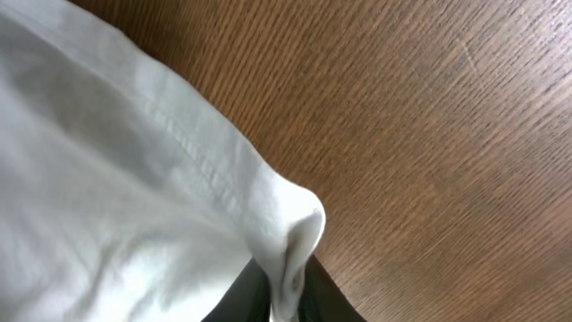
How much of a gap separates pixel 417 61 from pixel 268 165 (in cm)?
7.3

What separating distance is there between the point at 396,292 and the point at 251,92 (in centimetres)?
12.7

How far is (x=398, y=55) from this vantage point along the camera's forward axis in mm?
105

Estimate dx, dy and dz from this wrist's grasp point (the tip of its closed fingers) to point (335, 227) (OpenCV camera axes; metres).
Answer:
(0.026, -0.002, 0.047)

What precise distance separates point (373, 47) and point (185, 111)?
8.1cm

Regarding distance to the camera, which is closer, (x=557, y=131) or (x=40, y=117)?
(x=557, y=131)

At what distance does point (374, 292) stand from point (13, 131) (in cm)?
20.3

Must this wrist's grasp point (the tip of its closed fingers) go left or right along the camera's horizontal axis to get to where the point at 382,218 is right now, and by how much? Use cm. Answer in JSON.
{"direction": "right", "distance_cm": 4.6}

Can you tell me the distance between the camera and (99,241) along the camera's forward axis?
16.8cm

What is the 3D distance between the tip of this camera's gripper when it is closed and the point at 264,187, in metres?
0.047

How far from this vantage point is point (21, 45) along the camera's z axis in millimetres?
126

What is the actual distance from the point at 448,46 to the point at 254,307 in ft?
0.341

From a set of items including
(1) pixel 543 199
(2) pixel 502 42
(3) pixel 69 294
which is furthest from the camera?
(3) pixel 69 294

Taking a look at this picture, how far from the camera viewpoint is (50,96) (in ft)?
0.438

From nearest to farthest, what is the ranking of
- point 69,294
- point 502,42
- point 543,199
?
point 502,42
point 543,199
point 69,294

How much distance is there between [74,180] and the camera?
152 millimetres

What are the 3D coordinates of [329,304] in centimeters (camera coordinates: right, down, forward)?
(1.0, 3.0, 6.0)

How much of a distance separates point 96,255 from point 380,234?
0.538 feet

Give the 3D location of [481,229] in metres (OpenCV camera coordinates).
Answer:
(0.089, 0.031, 0.129)

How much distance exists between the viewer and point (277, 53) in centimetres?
11.2

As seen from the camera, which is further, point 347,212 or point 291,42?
point 347,212

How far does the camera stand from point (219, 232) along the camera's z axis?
148mm

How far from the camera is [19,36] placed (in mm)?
124

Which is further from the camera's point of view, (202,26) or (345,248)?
(345,248)

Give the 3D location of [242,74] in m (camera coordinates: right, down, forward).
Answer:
(-0.016, -0.034, 0.117)

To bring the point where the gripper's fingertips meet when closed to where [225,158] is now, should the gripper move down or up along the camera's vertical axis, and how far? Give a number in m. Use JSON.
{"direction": "up", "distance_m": 0.035}

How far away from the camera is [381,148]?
0.397 feet
